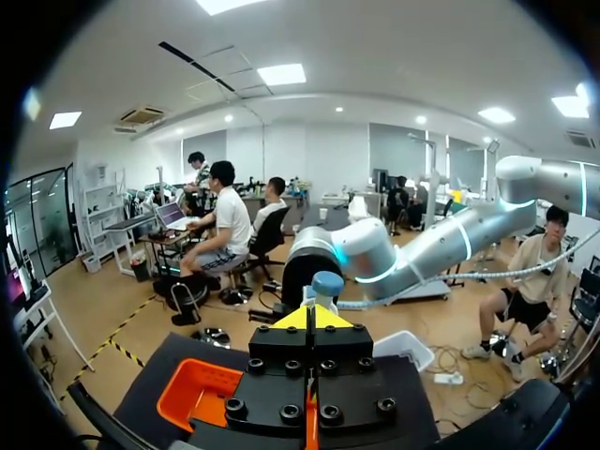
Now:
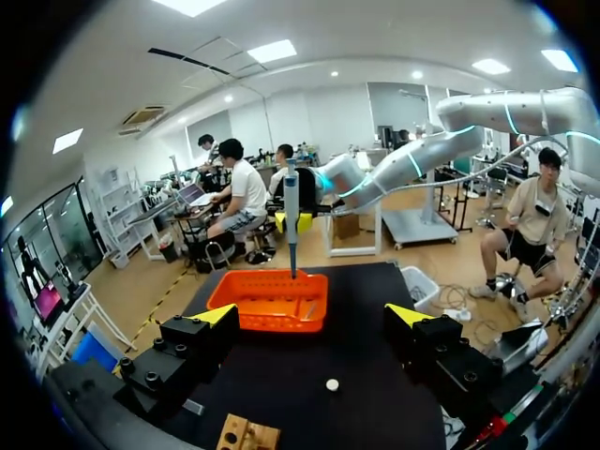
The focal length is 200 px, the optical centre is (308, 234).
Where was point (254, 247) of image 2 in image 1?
[230, 284]
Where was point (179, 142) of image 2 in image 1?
[172, 153]
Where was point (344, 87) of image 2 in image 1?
[345, 125]
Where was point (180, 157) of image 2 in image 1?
[169, 170]
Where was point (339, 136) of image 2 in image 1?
[333, 175]
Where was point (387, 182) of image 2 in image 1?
[428, 267]
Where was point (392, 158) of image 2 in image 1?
[437, 234]
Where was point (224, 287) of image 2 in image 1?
[182, 378]
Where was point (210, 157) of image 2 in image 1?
[198, 178]
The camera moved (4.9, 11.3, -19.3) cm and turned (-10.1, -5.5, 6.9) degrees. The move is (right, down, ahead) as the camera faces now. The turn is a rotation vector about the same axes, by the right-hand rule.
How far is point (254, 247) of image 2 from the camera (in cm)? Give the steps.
Match in image 1: (230, 284)
Lens distortion: too large to triangulate
Depth ~ 244.9 cm
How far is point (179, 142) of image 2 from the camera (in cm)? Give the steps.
Match in image 1: (172, 153)
Lens distortion: too large to triangulate
Depth ~ 469.5 cm
